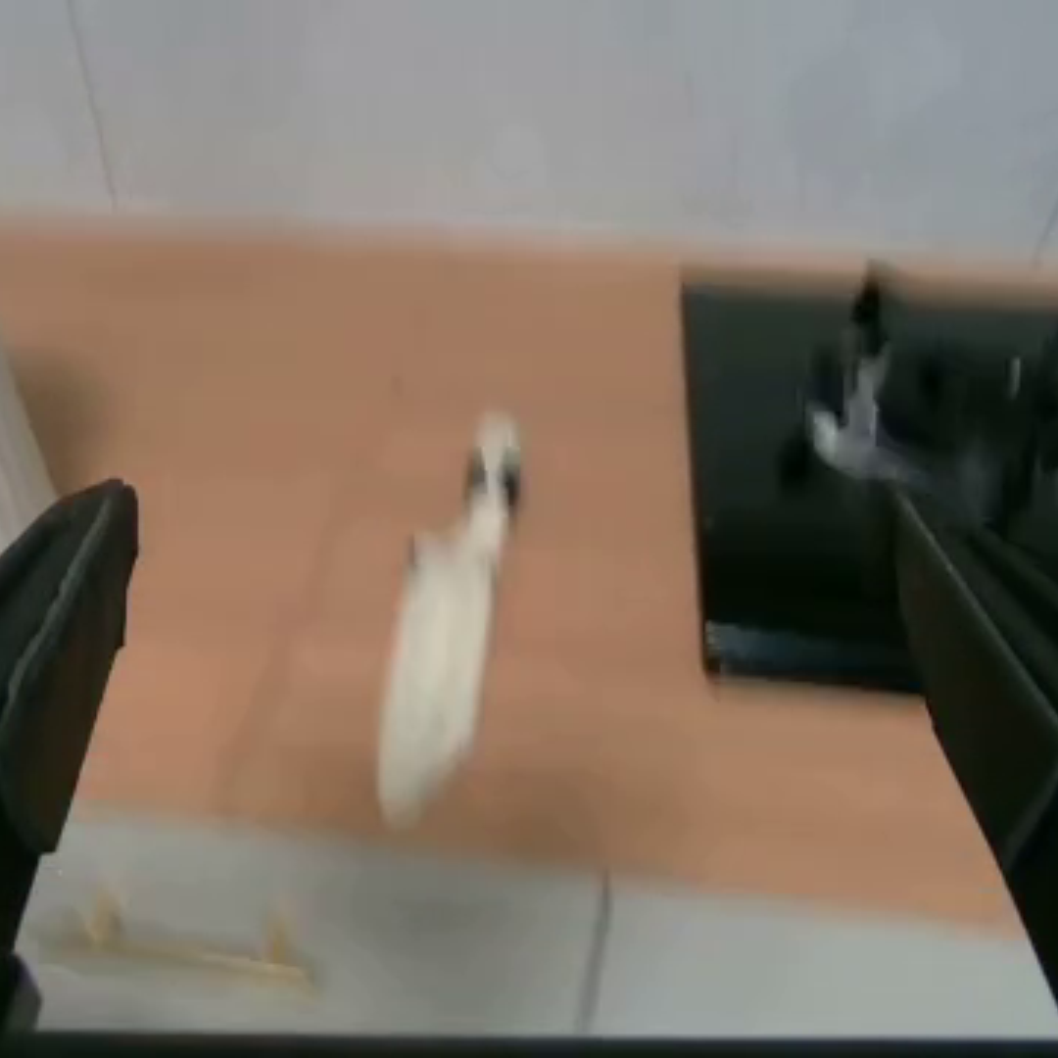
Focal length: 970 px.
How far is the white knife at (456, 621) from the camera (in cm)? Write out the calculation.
Actual size ≈ 4.2 cm
Opposite edges: (399, 611), (489, 627)
Size in the image = √((489 − 399)² + (627 − 611)²) = 91 px
Depth = focal length × actual size / size in the image = 970 × 4.2 / 91 = 44.8 cm
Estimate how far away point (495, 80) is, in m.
0.77
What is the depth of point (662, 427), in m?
0.58
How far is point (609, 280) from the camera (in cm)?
72.7
